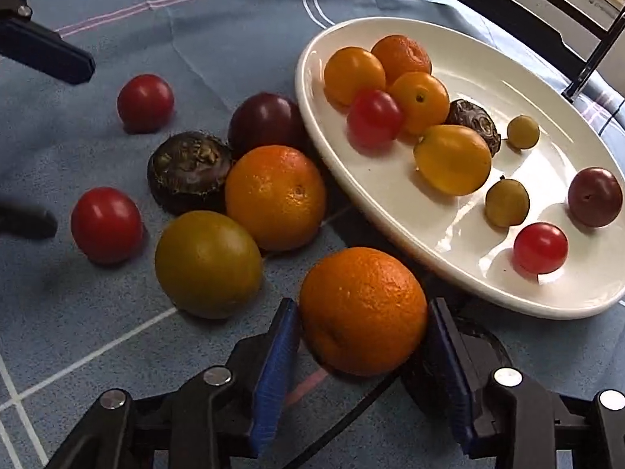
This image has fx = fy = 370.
> Could the gripper sweep through the whole left half of the photo and hit the part of the white plate at column 449, row 233?
No
> If I stand where the camera is, which way do I move my hand to go from the tomato at column 107, row 227 to the big orange at column 399, row 54, left or right?
Right
> If the large orange at column 363, row 305 were pushed toward the left edge of the photo, would it get horizontally farther from the tomato at column 107, row 227?
No
> Dragging both straight at the camera, does the big orange at column 399, row 54 reach it before the large orange at column 363, row 305?
No
